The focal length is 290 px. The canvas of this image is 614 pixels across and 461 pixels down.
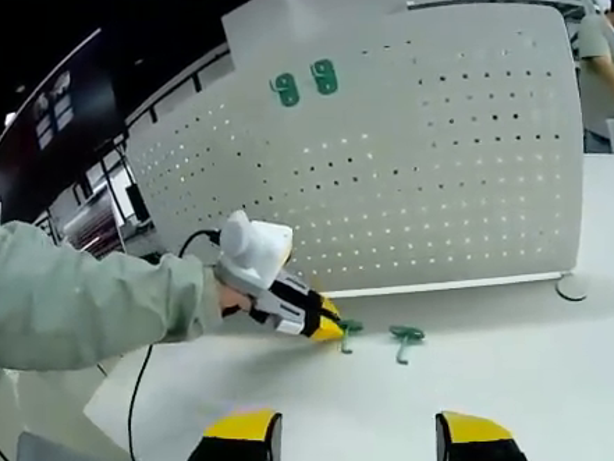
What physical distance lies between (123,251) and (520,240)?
0.884 metres

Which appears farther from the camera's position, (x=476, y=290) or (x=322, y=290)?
(x=322, y=290)

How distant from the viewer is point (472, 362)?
0.251m

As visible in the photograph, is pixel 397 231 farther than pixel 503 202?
Yes

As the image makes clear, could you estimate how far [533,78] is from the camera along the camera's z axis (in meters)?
0.224

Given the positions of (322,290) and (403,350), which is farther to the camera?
(322,290)

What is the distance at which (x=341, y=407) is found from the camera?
26.5 centimetres

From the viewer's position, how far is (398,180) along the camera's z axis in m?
0.344

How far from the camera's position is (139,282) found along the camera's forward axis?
0.855 feet

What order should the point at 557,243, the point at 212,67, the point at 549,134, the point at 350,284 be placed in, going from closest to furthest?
the point at 549,134, the point at 557,243, the point at 350,284, the point at 212,67

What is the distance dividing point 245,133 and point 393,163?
20.2cm

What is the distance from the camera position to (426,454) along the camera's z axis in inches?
7.15

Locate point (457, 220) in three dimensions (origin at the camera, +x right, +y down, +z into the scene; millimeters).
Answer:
(186, -17, 335)

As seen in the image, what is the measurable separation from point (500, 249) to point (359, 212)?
195 millimetres

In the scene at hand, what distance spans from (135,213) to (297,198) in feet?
9.760

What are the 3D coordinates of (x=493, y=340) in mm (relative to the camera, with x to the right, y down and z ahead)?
(208, 119, 265)

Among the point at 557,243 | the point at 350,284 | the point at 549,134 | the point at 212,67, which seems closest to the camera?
the point at 549,134

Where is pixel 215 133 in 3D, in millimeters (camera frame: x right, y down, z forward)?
(-138, -146, 407)

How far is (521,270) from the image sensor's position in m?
0.324

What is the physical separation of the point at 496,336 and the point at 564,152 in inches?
9.45

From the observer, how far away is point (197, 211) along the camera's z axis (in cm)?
48.8

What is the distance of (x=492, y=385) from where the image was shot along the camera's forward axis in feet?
0.707

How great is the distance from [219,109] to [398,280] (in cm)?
36.0
